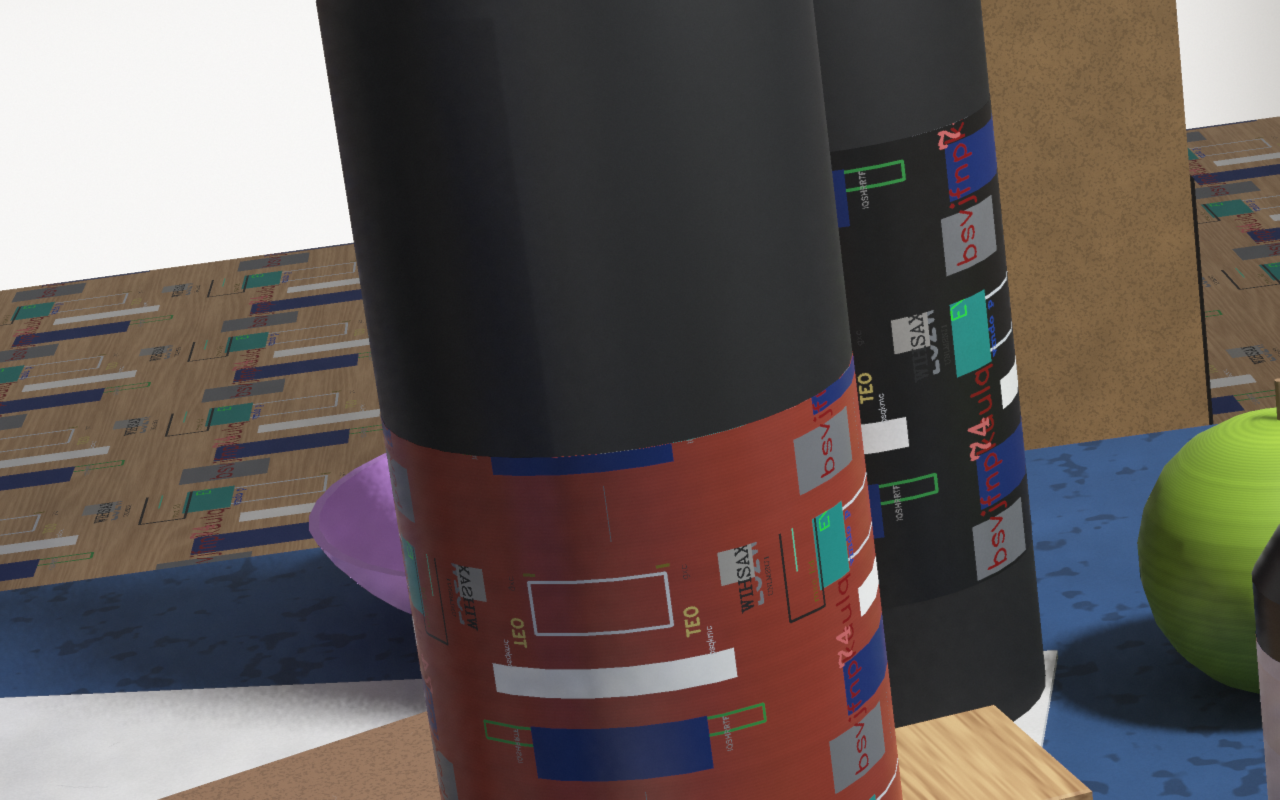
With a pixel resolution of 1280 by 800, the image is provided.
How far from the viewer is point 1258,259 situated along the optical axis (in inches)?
176.73

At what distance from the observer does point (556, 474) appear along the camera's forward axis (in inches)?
21.77

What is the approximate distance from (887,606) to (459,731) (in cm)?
21.6

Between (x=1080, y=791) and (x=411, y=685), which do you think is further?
(x=411, y=685)

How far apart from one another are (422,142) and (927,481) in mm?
263

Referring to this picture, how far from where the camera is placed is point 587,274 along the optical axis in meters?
0.541

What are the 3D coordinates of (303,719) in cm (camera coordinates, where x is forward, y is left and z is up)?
(86.7, 9.1, -8.7)

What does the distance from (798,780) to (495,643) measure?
0.060 m

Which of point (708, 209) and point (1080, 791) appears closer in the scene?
point (708, 209)

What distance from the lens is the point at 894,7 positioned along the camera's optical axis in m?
0.742

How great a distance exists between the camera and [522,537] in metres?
0.559

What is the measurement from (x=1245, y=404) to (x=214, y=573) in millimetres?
3017

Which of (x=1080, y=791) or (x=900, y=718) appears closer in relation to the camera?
(x=1080, y=791)

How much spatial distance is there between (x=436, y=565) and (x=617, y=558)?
3.8 cm

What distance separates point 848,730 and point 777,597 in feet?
0.111

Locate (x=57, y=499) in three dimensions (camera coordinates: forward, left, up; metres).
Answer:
(4.129, 0.753, -0.129)

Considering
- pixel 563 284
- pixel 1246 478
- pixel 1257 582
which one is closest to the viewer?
pixel 563 284

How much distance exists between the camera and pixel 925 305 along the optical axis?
763 millimetres

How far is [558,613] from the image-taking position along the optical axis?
0.562m

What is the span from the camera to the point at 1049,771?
0.661 metres

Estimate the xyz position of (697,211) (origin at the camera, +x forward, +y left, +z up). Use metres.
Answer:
(0.543, -0.010, 0.032)

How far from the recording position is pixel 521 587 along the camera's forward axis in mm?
563

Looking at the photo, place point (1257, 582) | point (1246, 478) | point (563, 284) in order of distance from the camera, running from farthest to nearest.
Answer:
point (1246, 478) > point (1257, 582) > point (563, 284)
